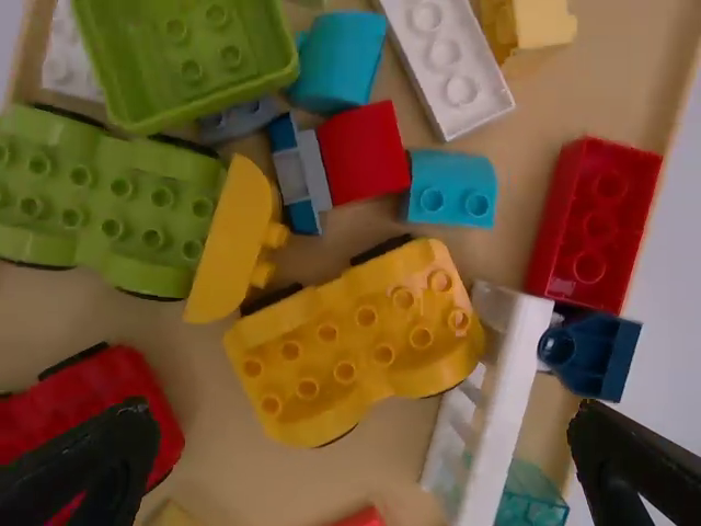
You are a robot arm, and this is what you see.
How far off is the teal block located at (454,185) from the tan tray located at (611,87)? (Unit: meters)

0.092

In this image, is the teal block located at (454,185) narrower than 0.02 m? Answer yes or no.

No.

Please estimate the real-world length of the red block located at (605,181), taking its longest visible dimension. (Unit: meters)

0.064

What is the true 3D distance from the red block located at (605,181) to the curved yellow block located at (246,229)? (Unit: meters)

0.139

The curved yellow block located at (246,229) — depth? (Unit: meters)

0.155

